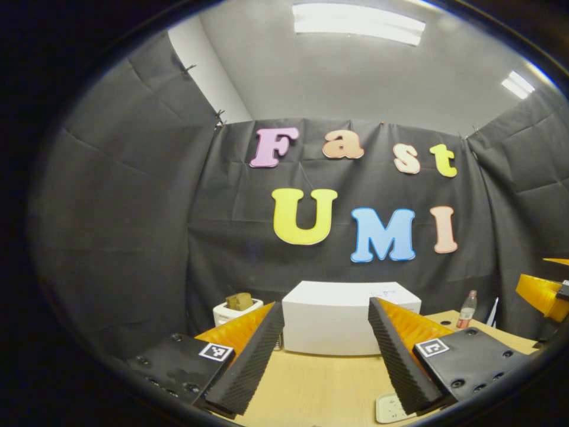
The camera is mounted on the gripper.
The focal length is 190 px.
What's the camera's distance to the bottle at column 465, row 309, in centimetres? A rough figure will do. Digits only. 38
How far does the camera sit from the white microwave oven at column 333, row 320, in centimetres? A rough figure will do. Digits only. 48
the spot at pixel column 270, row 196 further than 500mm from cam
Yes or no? yes
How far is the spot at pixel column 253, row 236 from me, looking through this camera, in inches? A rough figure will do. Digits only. 39
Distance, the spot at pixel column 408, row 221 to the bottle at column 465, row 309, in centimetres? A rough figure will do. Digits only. 62
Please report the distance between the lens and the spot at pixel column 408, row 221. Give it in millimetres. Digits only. 866
